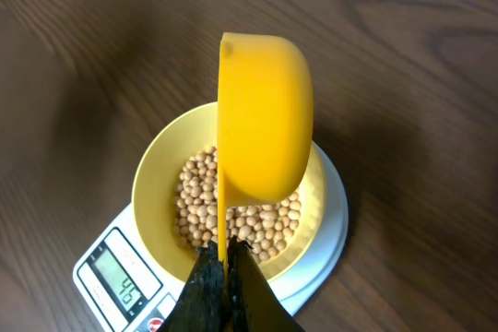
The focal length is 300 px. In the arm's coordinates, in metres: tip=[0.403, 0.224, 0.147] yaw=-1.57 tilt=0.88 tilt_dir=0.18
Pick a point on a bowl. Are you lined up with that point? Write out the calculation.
Bowl: pixel (188, 134)
Where the gripper would land if lowered vertically: (258, 292)
Error right in the image ≈ -0.037 m
Error up in the image ≈ 0.102 m
Image right, in the arm's axes = (cos(yaw), sin(yaw)) = (cos(-1.57), sin(-1.57)) = (0.001, -1.000)
Image up, in the arm's axes = (-sin(yaw), cos(yaw)) = (1.000, 0.001)
Move = error right × image right + error up × image up = -0.037 × (0.001, -1.000) + 0.102 × (1.000, 0.001) = (0.102, 0.037) m
New position = tip + move = (0.403, 0.224) + (0.102, 0.037) = (0.505, 0.261) m
Distance to move = √(0.102² + 0.037²) = 0.109 m
Lined up (within 0.02 m)? 0.109 ≥ 0.02, so no
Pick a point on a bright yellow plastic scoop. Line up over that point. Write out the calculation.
Bright yellow plastic scoop: pixel (265, 129)
Where the gripper would land if lowered vertically: (258, 292)
Error right in the image ≈ 0.020 m
Error up in the image ≈ 0.041 m
Image right, in the arm's axes = (cos(yaw), sin(yaw)) = (cos(-1.57), sin(-1.57)) = (0.001, -1.000)
Image up, in the arm's axes = (-sin(yaw), cos(yaw)) = (1.000, 0.001)
Move = error right × image right + error up × image up = 0.020 × (0.001, -1.000) + 0.041 × (1.000, 0.001) = (0.041, -0.020) m
New position = tip + move = (0.403, 0.224) + (0.041, -0.020) = (0.444, 0.204) m
Distance to move = √(0.041² + (-0.020)²) = 0.046 m
Lined up before the move (within 0.02 m)? 0.046 ≥ 0.02, so no
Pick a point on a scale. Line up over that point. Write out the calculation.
Scale: pixel (129, 290)
Where the gripper would land if lowered vertically: (258, 292)
Error right in the image ≈ -0.100 m
Error up in the image ≈ 0.001 m
Image right, in the arm's axes = (cos(yaw), sin(yaw)) = (cos(-1.57), sin(-1.57)) = (0.001, -1.000)
Image up, in the arm's axes = (-sin(yaw), cos(yaw)) = (1.000, 0.001)
Move = error right × image right + error up × image up = -0.100 × (0.001, -1.000) + 0.001 × (1.000, 0.001) = (0.001, 0.100) m
New position = tip + move = (0.403, 0.224) + (0.001, 0.100) = (0.404, 0.324) m
Distance to move = √(0.001² + 0.100²) = 0.100 m
Lined up before the move (within 0.02 m)? 0.100 ≥ 0.02, so no
